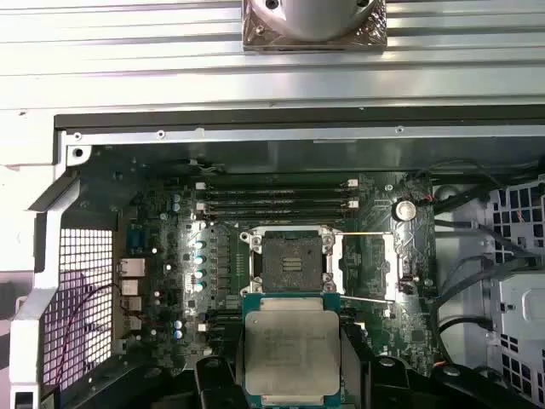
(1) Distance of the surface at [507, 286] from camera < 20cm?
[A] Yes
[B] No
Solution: B
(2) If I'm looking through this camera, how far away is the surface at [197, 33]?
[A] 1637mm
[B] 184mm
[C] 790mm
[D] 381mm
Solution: D
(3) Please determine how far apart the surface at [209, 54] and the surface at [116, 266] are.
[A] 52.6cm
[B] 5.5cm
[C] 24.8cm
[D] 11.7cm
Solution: C
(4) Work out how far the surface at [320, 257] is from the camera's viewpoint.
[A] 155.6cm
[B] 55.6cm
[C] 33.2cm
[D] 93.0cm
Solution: C
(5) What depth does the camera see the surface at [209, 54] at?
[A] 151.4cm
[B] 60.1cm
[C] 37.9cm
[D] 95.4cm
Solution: C
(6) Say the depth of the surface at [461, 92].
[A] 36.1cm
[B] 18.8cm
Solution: A
